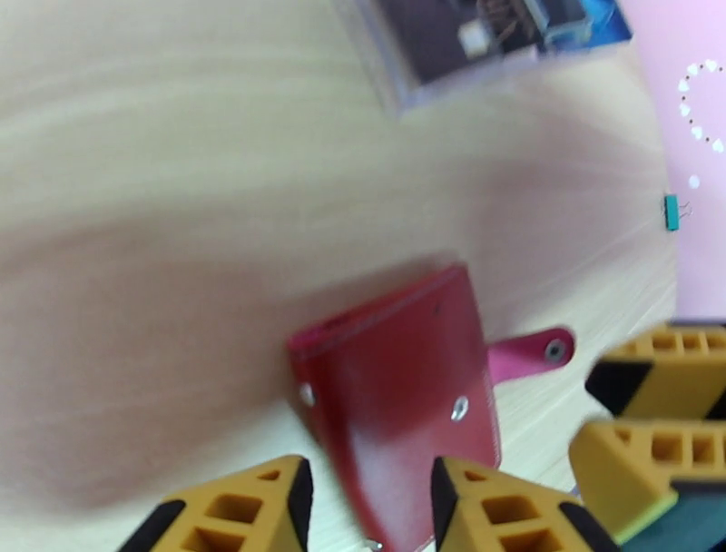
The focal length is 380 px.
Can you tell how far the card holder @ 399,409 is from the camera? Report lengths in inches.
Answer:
It's roughly 4.8 inches from the lens.
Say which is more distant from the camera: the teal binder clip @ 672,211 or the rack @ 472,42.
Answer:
The teal binder clip sits farther back.
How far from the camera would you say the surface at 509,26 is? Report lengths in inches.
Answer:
4.1 inches or so.
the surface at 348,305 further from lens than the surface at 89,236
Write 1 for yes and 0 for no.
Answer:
1
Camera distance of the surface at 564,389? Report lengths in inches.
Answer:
Looks like 8.5 inches.
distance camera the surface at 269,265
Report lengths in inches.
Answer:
It's roughly 4.4 inches from the lens.
